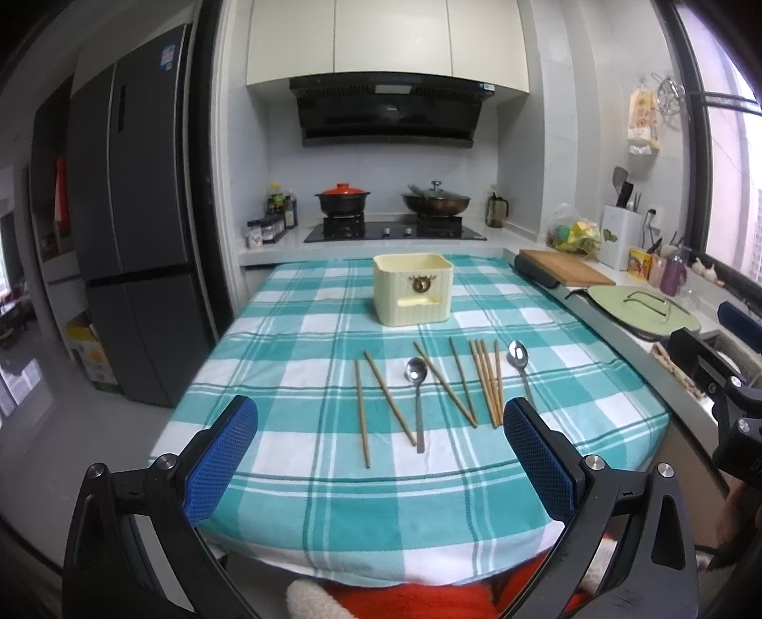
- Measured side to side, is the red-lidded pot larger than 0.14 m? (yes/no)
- Yes
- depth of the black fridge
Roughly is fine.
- 0.96 m
